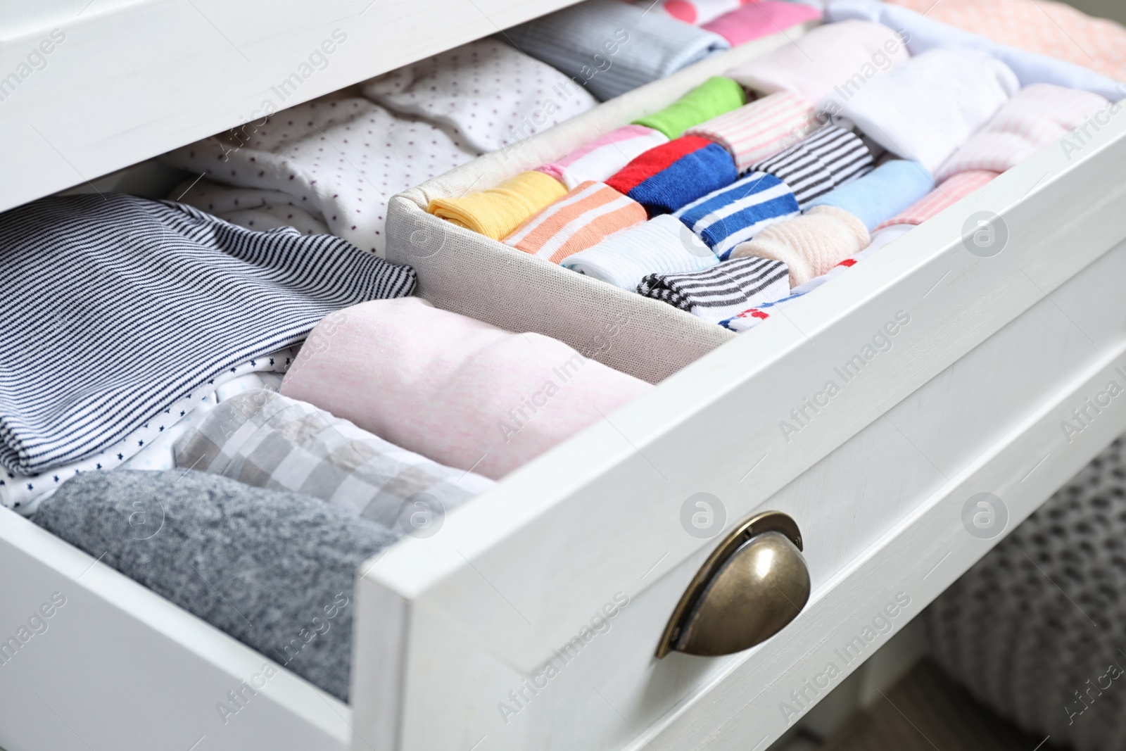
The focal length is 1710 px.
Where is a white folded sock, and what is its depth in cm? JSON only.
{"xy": [927, 103], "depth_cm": 105.6}
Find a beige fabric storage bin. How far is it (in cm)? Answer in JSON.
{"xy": [540, 279], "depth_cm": 84.1}
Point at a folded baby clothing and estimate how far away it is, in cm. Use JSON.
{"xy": [386, 137], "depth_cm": 101.8}
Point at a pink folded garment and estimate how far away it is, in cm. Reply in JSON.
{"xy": [454, 385], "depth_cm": 77.5}
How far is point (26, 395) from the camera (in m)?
0.79
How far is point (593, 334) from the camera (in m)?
0.83
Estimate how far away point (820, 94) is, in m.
1.06
